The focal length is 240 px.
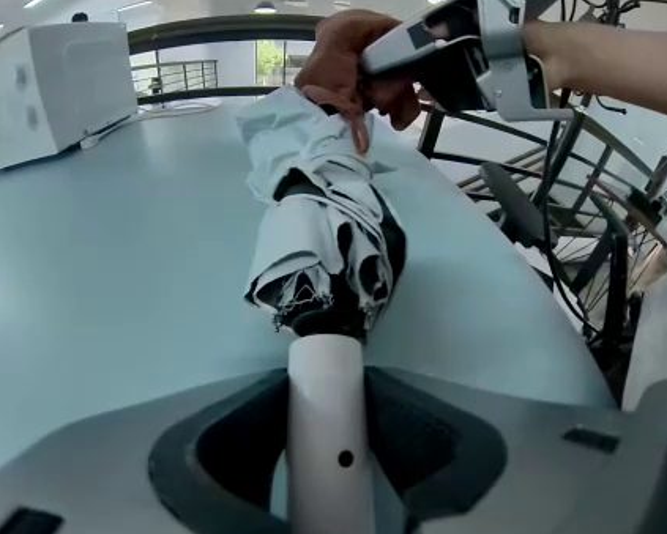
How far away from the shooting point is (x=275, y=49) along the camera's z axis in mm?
4040

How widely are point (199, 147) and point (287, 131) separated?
276 millimetres

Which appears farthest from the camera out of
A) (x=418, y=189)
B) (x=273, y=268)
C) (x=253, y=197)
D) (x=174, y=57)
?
(x=174, y=57)

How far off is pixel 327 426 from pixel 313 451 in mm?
11

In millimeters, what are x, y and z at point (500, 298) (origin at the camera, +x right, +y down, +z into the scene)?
(144, 29, 183)

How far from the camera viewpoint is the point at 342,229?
0.11m

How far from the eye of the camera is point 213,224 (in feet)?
0.64

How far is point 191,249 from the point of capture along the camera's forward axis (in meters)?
0.17

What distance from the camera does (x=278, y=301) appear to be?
0.10 m

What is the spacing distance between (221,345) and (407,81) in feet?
0.84

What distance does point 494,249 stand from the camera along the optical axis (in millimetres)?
233

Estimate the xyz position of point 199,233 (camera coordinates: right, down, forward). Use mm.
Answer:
(-114, -27, 185)

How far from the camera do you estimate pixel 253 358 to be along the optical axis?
0.12 meters

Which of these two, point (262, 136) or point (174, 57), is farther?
point (174, 57)

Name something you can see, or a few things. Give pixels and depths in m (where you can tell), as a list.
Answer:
- smooth white handle (325,388): 0.089 m
- worktop (57,252)

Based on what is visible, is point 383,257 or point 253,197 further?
point 253,197

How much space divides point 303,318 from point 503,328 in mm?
158

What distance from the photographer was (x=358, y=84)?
198mm
